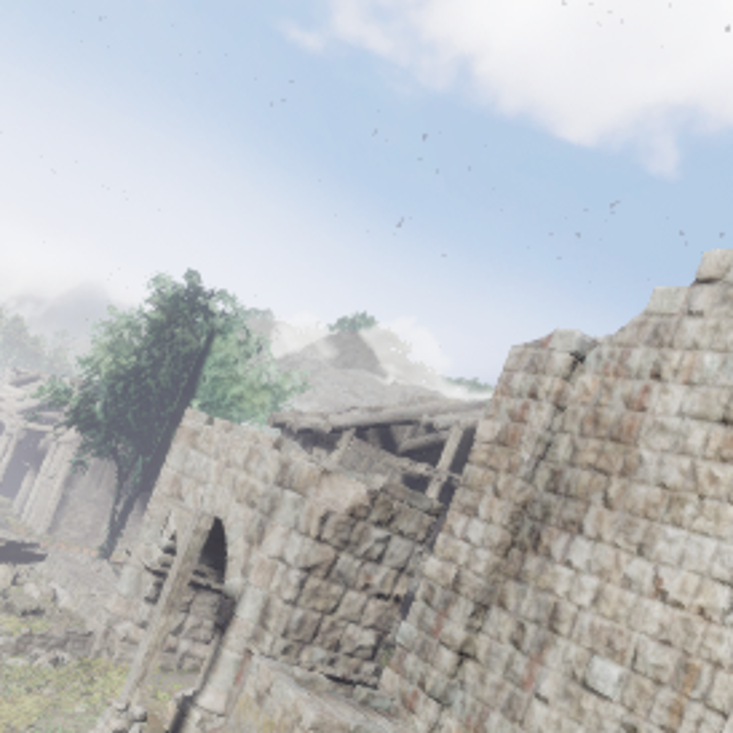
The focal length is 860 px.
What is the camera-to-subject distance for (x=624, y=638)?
9393mm

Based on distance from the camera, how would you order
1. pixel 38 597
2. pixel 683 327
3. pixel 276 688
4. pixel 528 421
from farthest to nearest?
pixel 38 597 > pixel 528 421 > pixel 683 327 > pixel 276 688

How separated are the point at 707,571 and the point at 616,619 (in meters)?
1.21

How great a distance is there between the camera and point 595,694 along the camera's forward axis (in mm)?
9347

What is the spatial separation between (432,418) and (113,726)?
701 inches

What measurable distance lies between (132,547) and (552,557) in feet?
42.3

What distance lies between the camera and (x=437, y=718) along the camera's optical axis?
11007 mm

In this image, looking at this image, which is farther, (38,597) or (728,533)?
(38,597)

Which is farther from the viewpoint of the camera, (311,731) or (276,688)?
(276,688)

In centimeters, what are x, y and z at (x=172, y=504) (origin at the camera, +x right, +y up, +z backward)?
(-350, -256, -1514)

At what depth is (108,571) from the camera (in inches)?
1185

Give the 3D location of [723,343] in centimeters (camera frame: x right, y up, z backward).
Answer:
(409, 15, -1024)

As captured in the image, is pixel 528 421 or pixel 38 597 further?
pixel 38 597

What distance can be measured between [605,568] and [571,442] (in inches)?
78.3

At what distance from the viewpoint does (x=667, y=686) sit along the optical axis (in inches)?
342

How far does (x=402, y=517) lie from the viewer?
16.1 m

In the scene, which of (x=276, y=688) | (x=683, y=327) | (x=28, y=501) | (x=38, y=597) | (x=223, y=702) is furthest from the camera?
(x=28, y=501)

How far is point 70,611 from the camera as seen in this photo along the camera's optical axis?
2379cm

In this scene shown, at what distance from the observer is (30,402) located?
54524mm

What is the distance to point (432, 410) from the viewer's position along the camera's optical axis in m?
30.5

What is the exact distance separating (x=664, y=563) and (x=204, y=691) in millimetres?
9363

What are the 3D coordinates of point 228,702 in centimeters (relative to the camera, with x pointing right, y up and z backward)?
(-257, -626, -1489)

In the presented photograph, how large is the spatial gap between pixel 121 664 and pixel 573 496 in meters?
12.6
